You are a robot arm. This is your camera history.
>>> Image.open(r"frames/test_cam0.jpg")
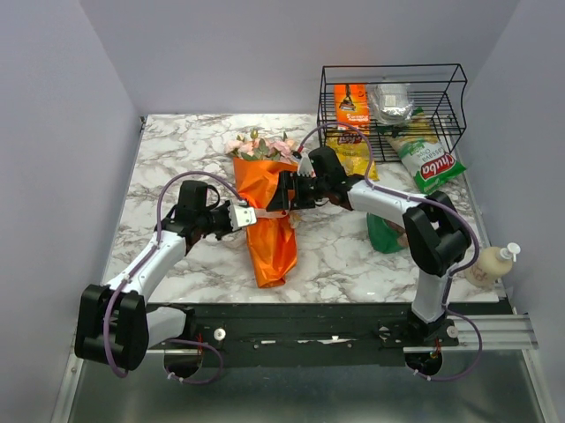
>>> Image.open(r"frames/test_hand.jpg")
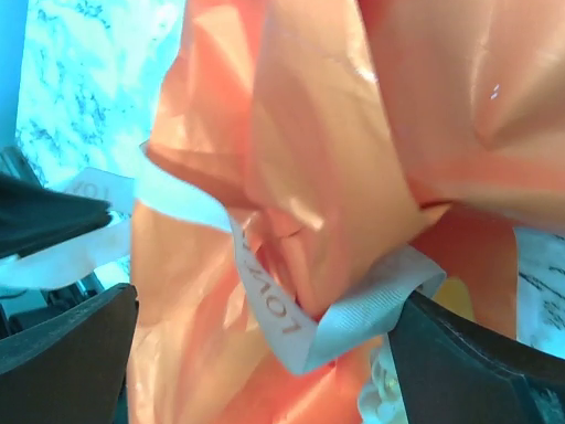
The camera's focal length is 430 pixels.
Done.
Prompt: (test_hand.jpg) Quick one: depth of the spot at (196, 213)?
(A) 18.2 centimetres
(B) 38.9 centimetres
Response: (A)

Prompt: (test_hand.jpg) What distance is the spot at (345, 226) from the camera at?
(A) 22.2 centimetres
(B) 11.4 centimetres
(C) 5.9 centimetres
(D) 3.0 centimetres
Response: (B)

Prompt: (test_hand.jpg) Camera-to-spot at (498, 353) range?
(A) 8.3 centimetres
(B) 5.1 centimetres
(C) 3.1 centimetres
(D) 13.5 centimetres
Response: (A)

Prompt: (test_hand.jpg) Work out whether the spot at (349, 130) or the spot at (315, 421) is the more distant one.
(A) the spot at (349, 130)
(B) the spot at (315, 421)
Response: (B)

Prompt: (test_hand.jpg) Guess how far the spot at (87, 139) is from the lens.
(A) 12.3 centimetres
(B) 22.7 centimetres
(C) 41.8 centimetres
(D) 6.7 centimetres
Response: (C)

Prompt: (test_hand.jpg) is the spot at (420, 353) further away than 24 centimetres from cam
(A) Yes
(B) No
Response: (B)

